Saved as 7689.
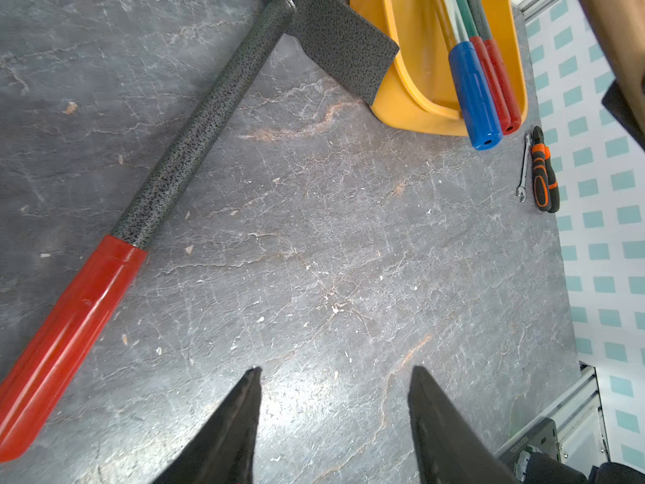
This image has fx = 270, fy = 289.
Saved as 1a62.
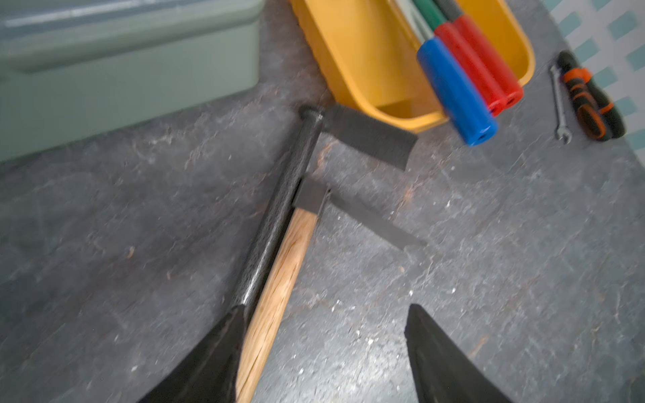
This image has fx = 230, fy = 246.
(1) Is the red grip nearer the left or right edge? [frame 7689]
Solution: Left
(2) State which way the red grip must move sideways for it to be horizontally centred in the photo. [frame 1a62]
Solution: Left
